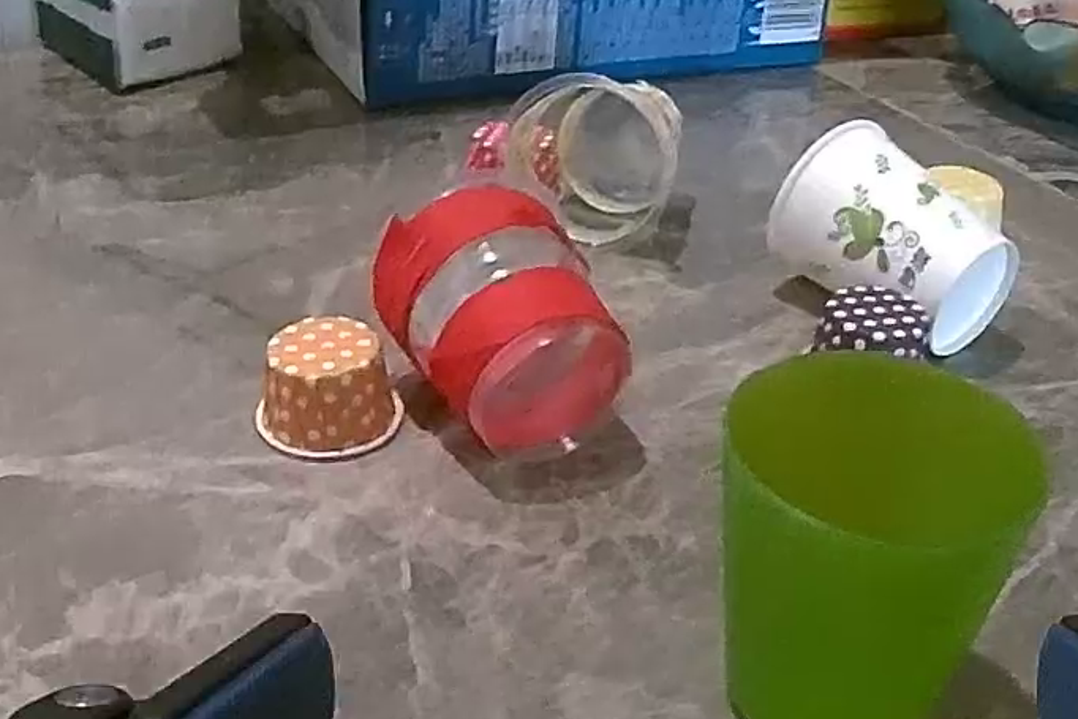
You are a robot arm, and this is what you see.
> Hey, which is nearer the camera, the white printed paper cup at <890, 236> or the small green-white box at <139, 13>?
The white printed paper cup
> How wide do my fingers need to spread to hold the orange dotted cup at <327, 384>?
43 millimeters
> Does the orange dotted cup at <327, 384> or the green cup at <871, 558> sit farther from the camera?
The orange dotted cup
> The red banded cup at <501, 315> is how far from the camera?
348 millimeters
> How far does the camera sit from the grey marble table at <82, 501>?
333 millimeters
